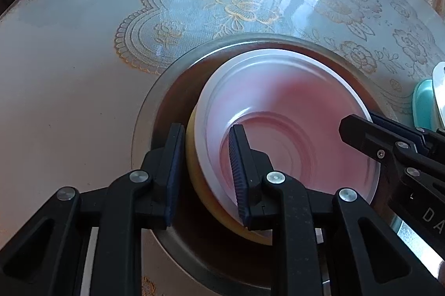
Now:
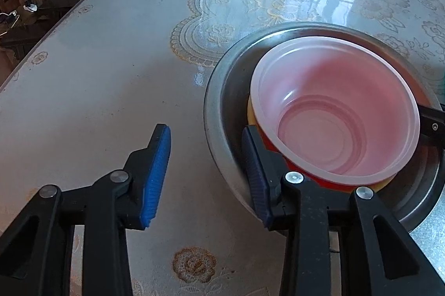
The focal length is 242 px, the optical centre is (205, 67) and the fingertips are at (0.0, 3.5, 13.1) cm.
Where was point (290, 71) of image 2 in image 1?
[243, 86]
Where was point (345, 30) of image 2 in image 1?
[305, 45]
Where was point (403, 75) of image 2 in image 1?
[362, 96]
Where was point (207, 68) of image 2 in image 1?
[150, 76]
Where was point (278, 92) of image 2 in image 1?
[227, 107]
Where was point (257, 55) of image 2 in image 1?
[209, 68]
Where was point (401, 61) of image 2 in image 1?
[362, 80]
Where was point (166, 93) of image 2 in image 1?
[104, 101]
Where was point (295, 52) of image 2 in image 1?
[251, 67]
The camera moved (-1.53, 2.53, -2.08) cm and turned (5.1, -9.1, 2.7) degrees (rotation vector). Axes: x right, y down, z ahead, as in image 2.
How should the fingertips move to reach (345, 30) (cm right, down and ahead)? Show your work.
In image 1: (305, 45)
Lens distortion: too large to triangulate
Depth by eye: about 18.3 cm
Right of the camera: about 12.2 cm
Down from the camera: about -3.2 cm
From the fingertips = (right, down, depth) - fingertips = (12.2, -3.2, 18.3) - (0.0, 3.5, 13.1) = (12.2, -6.7, 5.2) cm
Would the fingertips close on that exact spot? no
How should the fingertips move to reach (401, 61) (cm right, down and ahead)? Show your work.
In image 1: (362, 80)
Lens distortion: too large to triangulate
Depth by eye: about 15.2 cm
Right of the camera: about 16.3 cm
Down from the camera: about -0.5 cm
From the fingertips = (right, down, depth) - fingertips = (16.3, -0.5, 15.2) - (0.0, 3.5, 13.1) = (16.3, -4.0, 2.1) cm
Would the fingertips close on that exact spot? no
